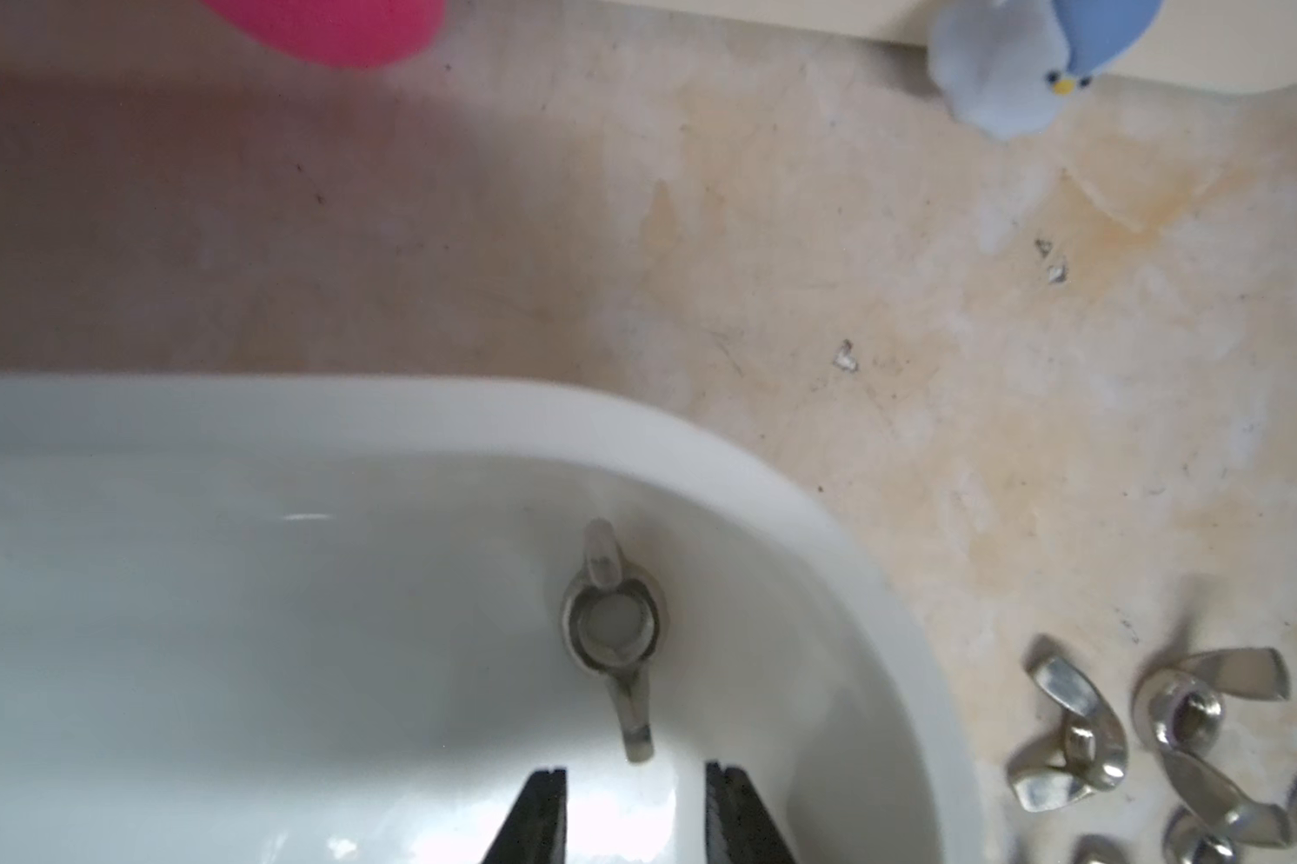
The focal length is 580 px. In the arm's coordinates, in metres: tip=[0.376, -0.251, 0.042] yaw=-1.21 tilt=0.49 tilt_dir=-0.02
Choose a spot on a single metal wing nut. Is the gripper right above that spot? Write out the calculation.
Single metal wing nut: pixel (614, 631)
Where the gripper would land: (631, 738)
Gap right in the picture ≈ -0.003 m
Gap up in the picture ≈ 0.020 m
Picture right, in the arm's axes = (cos(yaw), sin(yaw)) = (cos(-1.21), sin(-1.21)) = (0.353, -0.936)
Picture up, in the arm's axes = (-sin(yaw), cos(yaw)) = (0.936, 0.353)
Move = gap right × picture right + gap up × picture up = -0.003 × (0.353, -0.936) + 0.020 × (0.936, 0.353) = (0.018, 0.010) m
Target = tip + move = (0.376, -0.251) + (0.018, 0.010) = (0.394, -0.241) m
Distance to move = √(0.018² + 0.010²) = 0.021 m
Lined up (within 0.02 m)? 0.021 ≥ 0.02, so no
